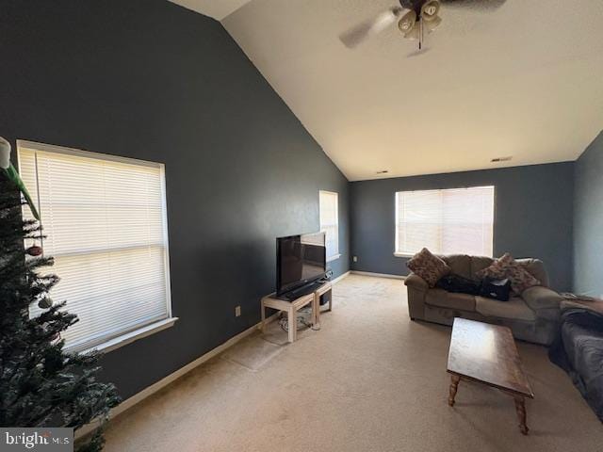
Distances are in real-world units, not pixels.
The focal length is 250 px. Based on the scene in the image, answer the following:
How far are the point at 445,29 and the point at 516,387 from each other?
300 centimetres

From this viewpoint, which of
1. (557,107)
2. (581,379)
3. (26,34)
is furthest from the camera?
(557,107)

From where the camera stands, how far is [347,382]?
7.30 feet

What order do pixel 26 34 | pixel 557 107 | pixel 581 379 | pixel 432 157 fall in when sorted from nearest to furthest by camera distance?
pixel 26 34 < pixel 581 379 < pixel 557 107 < pixel 432 157

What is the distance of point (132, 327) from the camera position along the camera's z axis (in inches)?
80.6

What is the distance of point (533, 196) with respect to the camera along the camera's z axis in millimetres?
4418

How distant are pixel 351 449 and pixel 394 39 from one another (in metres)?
3.52

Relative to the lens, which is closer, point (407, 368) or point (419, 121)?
point (407, 368)

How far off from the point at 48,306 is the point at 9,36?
5.20ft

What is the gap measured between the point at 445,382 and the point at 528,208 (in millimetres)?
3952

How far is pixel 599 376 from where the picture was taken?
1.79 metres

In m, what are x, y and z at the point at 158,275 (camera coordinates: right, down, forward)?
(-1.27, 0.44, 2.25)

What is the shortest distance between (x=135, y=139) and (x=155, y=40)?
0.91m

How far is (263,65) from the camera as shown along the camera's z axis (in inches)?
126

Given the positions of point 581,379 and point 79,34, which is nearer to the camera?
point 79,34

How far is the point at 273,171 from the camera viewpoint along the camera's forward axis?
3.57 meters

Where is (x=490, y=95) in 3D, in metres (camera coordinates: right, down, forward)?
(2.28, -1.57, 3.04)

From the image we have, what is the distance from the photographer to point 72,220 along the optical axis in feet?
5.70

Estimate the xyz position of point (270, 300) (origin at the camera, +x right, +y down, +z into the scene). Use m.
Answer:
(-0.37, 0.91, 3.07)

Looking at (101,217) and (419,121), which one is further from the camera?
(419,121)

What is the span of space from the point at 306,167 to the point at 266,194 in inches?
48.3

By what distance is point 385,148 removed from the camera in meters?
4.44

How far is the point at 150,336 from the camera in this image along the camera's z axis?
2.12 metres
